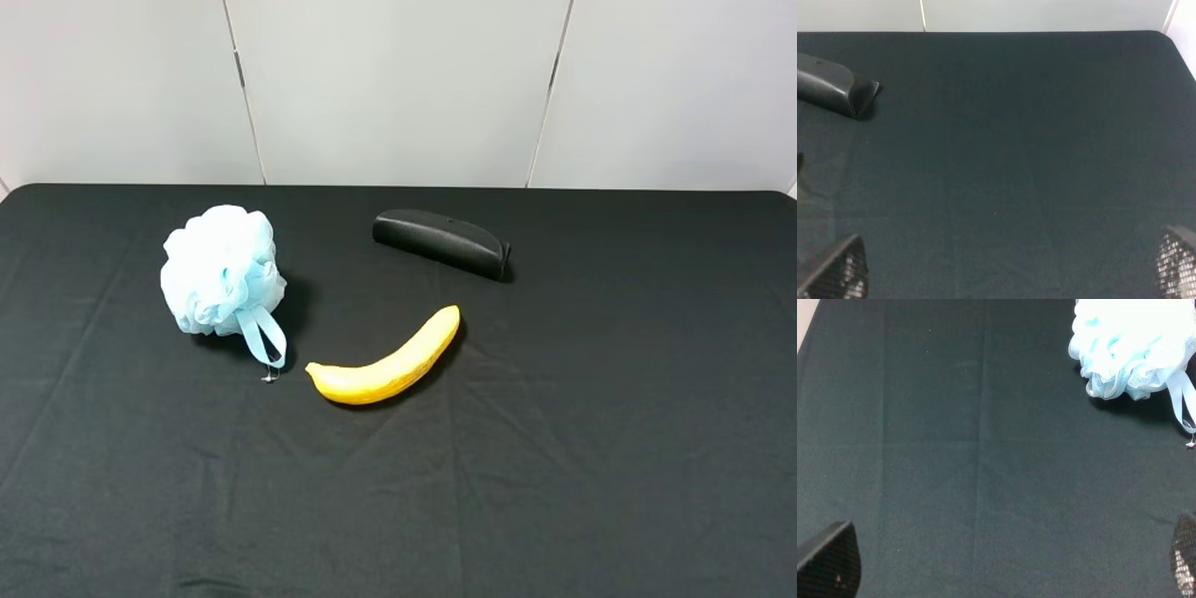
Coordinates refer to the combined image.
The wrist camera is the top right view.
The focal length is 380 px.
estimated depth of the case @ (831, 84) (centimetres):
46
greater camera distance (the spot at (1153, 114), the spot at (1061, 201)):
spot at (1153, 114)
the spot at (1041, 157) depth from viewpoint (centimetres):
46
